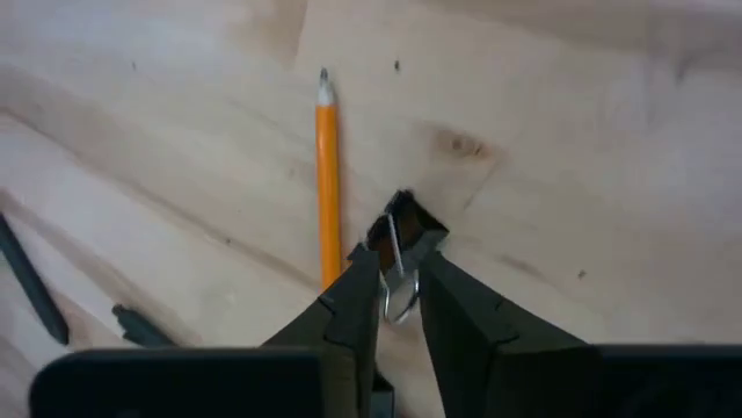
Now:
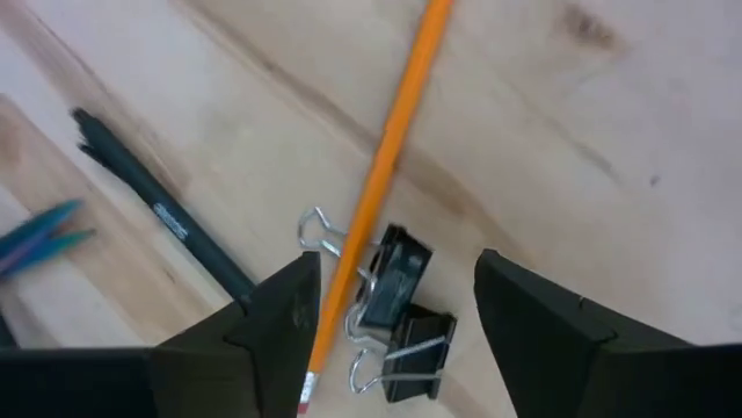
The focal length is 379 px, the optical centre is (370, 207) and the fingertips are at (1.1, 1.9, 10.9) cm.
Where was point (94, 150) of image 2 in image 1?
[132, 337]
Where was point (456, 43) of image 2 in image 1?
[354, 188]
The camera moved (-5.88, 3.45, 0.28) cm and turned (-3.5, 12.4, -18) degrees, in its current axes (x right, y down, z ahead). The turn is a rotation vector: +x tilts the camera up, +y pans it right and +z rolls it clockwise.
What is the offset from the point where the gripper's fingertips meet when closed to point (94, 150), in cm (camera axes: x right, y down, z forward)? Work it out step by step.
In image 1: (132, 337)
Lens distortion: small
Without the rotation = (132, 337) rotated by (3.5, -12.4, 18) degrees = (-30, 227)
Parallax in x = -30 - 94 = -124 px
Pixels from centre = -30 - 370 = -400 px
Depth = (focal length * move right - pixels from centre * move ahead) / parallax = (379 * (-5.88) - (-400) * 0.28) / (-124) = (-2228.52 - (-112)) / (-124) = -2116.52 / (-124) = 17.1 cm
Right of the camera = (x - centre x) * depth / focal length = (94 - 370) * 17.1 / 379 = -12.5 cm
Down from the camera = (y - centre y) * depth / focal length = (150 - 207) * 17.1 / 379 = -2.6 cm
From the fingertips = (right, down, depth) - fingertips = (-12.5, -2.6, 17.1) - (1.1, 1.9, 10.9) = (-13.6, -4.5, 6.2) cm
Between the fingers? no
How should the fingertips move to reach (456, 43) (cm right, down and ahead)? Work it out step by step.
In image 1: (354, 188)
Lens distortion: small
Without the rotation = (354, 188) rotated by (3.5, -12.4, 18) degrees = (282, 147)
Parallax in x = 282 - 456 = -174 px
Pixels from centre = 282 - 370 = -88 px
Depth = (focal length * move right - pixels from centre * move ahead) / parallax = (379 * (-5.88) - (-88) * 0.28) / (-174) = (-2228.52 - (-24.64)) / (-174) = -2203.88 / (-174) = 12.7 cm
Right of the camera = (x - centre x) * depth / focal length = (456 - 370) * 12.7 / 379 = 2.9 cm
Down from the camera = (y - centre y) * depth / focal length = (43 - 207) * 12.7 / 379 = -5.5 cm
From the fingertips = (right, down, depth) - fingertips = (2.9, -5.5, 12.7) - (1.1, 1.9, 10.9) = (1.8, -7.4, 1.8) cm
Between the fingers? no
